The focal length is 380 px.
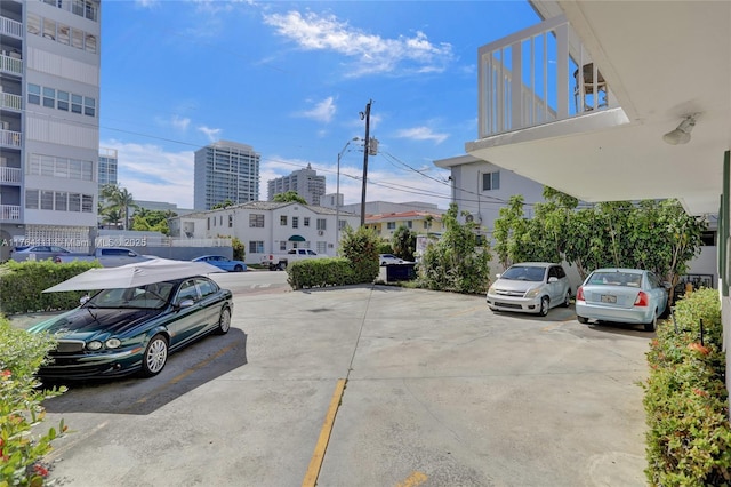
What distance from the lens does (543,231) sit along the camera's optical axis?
13.7 metres

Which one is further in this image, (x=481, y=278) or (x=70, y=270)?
(x=481, y=278)

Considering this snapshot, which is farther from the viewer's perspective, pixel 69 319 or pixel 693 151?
pixel 69 319

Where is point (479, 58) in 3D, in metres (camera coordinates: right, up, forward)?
(1.32, 2.14, 4.45)

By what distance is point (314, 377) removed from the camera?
18.4 feet

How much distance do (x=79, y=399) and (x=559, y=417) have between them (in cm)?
577

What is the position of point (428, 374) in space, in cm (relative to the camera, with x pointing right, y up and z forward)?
(95, -195, 571)

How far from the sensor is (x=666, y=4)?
5.92 feet

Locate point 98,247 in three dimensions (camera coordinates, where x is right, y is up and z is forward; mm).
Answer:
(-19921, -299, 28578)

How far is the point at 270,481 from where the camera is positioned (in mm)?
3121

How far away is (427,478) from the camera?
3154 millimetres

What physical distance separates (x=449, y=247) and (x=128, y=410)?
13.0 metres

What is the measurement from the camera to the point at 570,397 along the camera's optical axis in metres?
4.80

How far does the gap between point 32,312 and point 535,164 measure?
1258 centimetres

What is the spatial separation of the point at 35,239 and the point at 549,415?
32.8 metres

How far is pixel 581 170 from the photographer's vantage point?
559 cm

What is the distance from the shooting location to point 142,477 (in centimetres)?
318

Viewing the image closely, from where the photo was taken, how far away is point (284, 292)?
53.4 feet

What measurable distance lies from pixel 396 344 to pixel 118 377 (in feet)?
15.0

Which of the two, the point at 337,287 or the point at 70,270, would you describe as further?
the point at 337,287

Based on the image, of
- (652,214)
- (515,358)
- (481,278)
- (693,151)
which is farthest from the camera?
(481,278)

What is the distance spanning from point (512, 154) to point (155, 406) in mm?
5238

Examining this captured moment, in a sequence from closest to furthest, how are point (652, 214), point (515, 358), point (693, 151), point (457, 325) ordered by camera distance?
point (693, 151)
point (515, 358)
point (457, 325)
point (652, 214)
